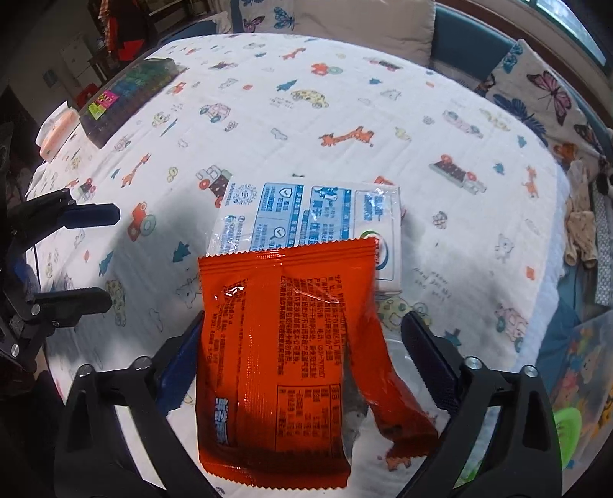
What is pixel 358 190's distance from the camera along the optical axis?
13.4 centimetres

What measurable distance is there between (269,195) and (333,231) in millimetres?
43

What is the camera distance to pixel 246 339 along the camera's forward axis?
0.286ft

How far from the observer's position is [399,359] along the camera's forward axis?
0.439 feet

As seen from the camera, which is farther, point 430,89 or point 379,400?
point 430,89

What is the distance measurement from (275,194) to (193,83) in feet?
1.05

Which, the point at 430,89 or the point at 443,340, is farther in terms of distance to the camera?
the point at 430,89

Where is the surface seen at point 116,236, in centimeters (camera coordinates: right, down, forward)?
(-20.0, -1.1, 18.7)

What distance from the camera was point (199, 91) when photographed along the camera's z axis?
0.26 m

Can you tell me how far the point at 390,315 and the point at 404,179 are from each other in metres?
0.11

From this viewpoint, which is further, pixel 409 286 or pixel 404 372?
pixel 409 286

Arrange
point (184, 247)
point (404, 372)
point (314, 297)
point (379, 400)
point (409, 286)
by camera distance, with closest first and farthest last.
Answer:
point (379, 400) < point (314, 297) < point (404, 372) < point (409, 286) < point (184, 247)

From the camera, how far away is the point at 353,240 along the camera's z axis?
112mm

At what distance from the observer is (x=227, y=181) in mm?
193

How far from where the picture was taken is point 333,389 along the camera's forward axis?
0.246 ft

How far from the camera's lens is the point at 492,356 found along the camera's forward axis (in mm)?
123

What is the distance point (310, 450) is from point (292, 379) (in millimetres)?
29

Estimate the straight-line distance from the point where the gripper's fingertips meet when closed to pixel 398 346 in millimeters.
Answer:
65

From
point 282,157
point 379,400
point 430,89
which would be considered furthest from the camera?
point 430,89

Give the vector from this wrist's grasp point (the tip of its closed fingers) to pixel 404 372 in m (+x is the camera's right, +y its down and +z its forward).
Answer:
(0.062, 0.046, 0.001)

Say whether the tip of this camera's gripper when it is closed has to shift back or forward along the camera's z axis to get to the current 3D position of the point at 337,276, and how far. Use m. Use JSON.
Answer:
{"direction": "back", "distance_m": 0.023}

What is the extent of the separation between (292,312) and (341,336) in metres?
0.02

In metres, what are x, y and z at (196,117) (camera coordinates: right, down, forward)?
(-0.138, -0.160, 0.236)

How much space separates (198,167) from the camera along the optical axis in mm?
203

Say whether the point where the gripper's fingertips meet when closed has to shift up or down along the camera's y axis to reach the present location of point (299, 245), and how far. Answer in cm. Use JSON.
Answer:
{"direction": "up", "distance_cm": 3.7}

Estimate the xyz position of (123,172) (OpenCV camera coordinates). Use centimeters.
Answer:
(-23.6, -9.5, 22.2)
